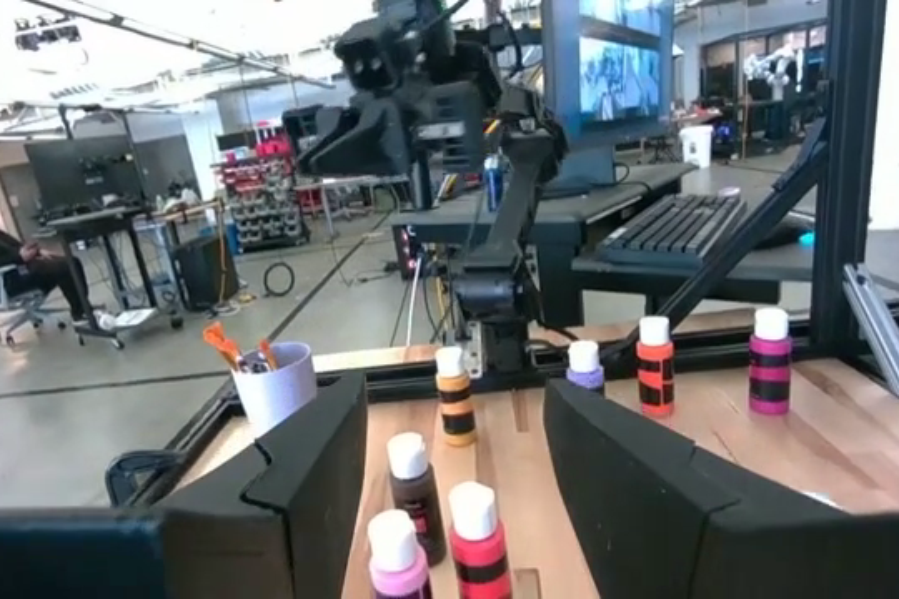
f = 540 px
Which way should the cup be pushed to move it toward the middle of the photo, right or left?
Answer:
Right
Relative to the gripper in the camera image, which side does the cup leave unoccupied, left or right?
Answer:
Right
